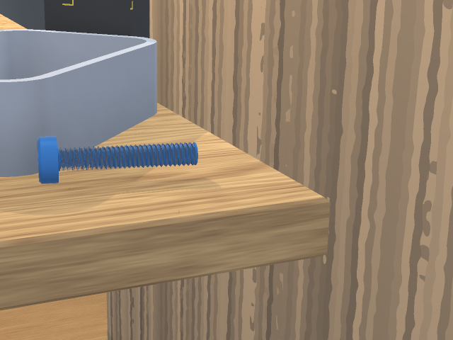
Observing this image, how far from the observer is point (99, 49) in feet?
1.851

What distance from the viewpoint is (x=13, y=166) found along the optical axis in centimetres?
40.6

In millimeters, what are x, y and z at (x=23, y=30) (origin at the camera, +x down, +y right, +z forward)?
(-99, -143, 579)

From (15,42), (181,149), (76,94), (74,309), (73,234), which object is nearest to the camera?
(73,234)

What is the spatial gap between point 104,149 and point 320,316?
421 mm

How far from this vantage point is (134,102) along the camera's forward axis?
0.510 m

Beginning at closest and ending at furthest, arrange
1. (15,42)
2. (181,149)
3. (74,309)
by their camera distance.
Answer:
(181,149) → (15,42) → (74,309)

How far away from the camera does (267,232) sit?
1.236ft

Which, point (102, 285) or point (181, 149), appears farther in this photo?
point (181, 149)

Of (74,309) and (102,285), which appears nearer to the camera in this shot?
(102,285)

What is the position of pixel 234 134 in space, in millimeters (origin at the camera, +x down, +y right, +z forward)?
(-38, 9, 896)

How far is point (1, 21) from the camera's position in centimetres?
101.7

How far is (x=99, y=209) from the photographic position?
0.364 meters

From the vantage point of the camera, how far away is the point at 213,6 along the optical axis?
2.995 ft

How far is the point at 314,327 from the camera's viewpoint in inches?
30.66

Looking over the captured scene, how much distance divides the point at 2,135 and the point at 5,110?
12 millimetres

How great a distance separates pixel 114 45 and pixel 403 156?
0.768ft

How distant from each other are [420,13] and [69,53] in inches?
9.93

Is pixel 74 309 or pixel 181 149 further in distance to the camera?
pixel 74 309

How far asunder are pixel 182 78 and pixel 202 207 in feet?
2.165

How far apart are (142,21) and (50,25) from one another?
6.7cm

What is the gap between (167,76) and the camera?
1063mm

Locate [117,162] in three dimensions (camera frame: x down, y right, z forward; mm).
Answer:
(-4, -53, 401)
